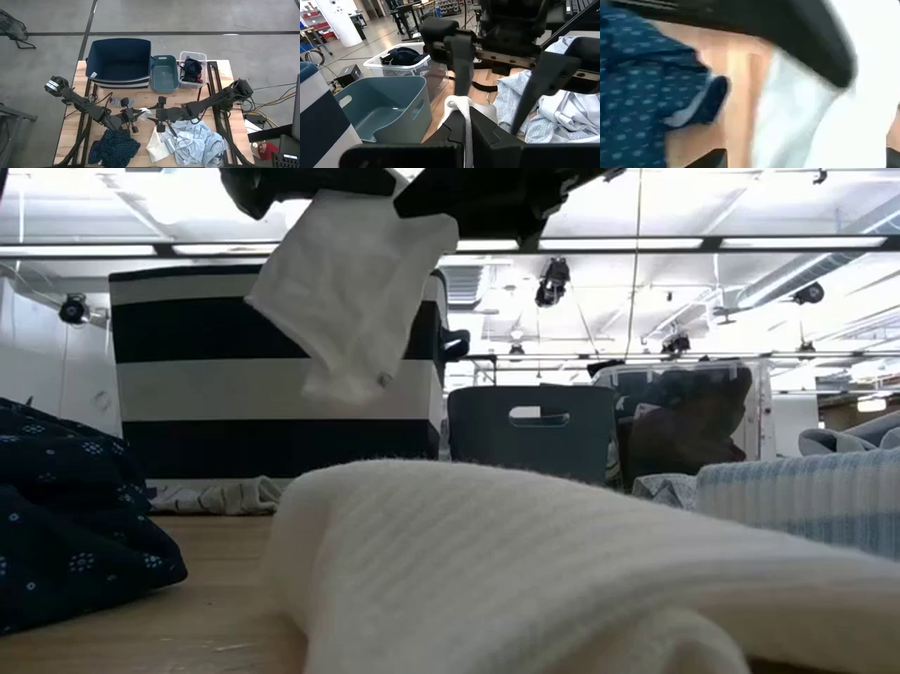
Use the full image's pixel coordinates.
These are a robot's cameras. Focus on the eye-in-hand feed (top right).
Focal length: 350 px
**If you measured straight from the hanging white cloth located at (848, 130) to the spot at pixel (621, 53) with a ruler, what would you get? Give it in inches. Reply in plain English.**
Going straight from the hanging white cloth located at (848, 130) to the spot at pixel (621, 53) covers 11.1 in.

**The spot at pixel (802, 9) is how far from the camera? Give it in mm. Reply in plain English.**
The z-distance from the camera to the spot at pixel (802, 9) is 86 mm.

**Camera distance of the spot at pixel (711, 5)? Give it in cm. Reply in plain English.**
The spot at pixel (711, 5) lies at roughly 12.3 cm from the camera.

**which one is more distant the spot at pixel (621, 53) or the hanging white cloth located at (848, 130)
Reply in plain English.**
Of the spot at pixel (621, 53) and the hanging white cloth located at (848, 130), the one with the larger depth is the spot at pixel (621, 53).

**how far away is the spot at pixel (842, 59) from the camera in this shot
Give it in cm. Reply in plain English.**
In this image, the depth of the spot at pixel (842, 59) is roughly 8.4 cm.

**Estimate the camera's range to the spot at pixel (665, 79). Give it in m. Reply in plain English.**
Along the camera's viewing axis, the spot at pixel (665, 79) is 0.332 m out.

